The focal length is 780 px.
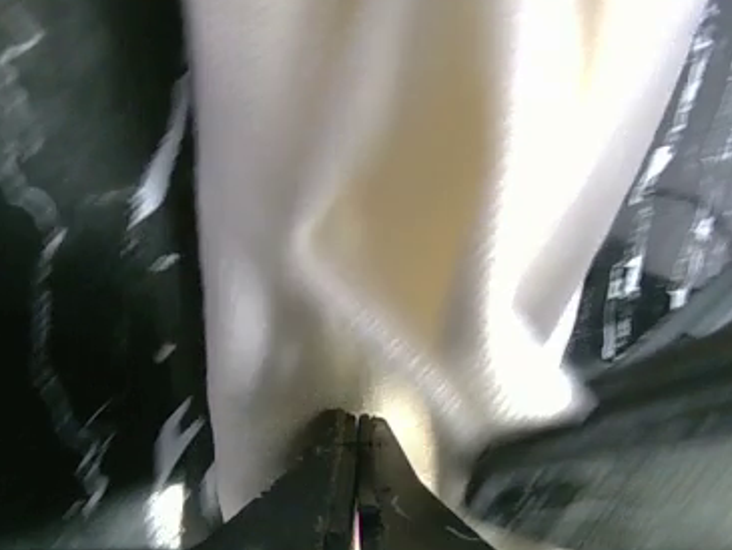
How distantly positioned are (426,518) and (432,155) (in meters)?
0.059

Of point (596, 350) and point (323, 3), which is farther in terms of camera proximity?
point (596, 350)

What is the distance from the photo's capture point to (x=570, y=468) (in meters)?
0.095

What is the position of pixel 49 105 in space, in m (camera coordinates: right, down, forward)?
(-0.035, -0.019, 0.087)

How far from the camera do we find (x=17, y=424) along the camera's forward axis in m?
0.098

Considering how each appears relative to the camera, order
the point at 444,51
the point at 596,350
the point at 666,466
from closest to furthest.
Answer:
the point at 666,466, the point at 444,51, the point at 596,350

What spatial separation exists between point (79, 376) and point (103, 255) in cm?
1.7

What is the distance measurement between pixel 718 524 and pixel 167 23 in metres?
0.091

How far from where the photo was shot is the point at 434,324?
132 millimetres

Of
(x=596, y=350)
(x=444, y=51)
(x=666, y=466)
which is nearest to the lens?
(x=666, y=466)

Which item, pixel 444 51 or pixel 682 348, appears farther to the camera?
pixel 444 51

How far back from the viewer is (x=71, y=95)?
3.50 inches

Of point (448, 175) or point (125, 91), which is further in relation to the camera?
point (448, 175)

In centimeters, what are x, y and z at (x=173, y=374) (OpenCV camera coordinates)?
(-2.9, 1.5, 11.6)

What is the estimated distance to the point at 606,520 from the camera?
0.098 meters

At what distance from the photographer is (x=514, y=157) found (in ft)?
0.429

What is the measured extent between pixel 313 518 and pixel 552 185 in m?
0.081

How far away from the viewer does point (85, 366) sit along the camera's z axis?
10.3 centimetres

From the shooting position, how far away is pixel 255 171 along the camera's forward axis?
0.110m

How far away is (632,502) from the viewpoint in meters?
0.095

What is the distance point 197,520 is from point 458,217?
6.8 cm

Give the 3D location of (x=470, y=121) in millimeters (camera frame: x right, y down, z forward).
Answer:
(17, -24, 126)
